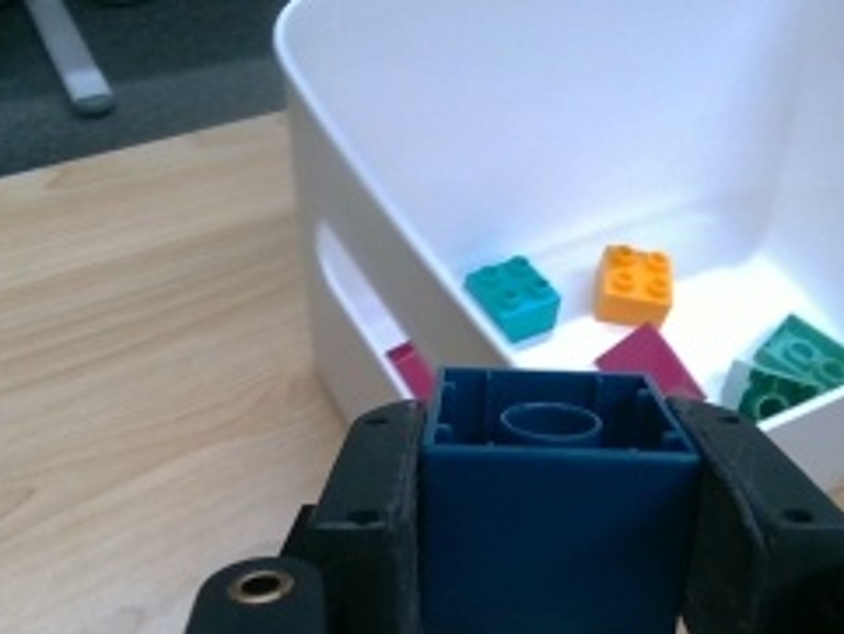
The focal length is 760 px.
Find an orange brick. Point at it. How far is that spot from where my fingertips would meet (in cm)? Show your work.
Where the fingertips would meet: pixel (534, 471), depth ≈ 11.4 cm
Orange brick: pixel (635, 281), depth ≈ 34.7 cm
Forward = object depth − fingertip depth = 34.7 − 11.4 = 23.3 cm
Right of the fingertips ≈ 6.6 cm
Down from the fingertips ≈ -7.1 cm
Distance = √(forward² + right² + down²) = √(23.3² + 6.6² + (-7.1)²) = 25.2 cm
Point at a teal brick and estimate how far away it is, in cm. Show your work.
Location: (513, 299)
Edge pixels: (490, 265), (545, 333)
Size in the image = √((545 − 490)² + (333 − 265)²) = 87 px
Actual size ≈ 3.9 cm
Distance = focal length × actual size / size in the image = 760 × 3.9 / 87 = 34.1 cm
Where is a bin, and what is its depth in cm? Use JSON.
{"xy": [330, 134], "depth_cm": 18.0}
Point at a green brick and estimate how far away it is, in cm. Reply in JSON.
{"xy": [796, 362], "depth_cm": 34.1}
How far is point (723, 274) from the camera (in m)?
0.39
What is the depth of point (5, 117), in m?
1.34
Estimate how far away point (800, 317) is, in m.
0.38
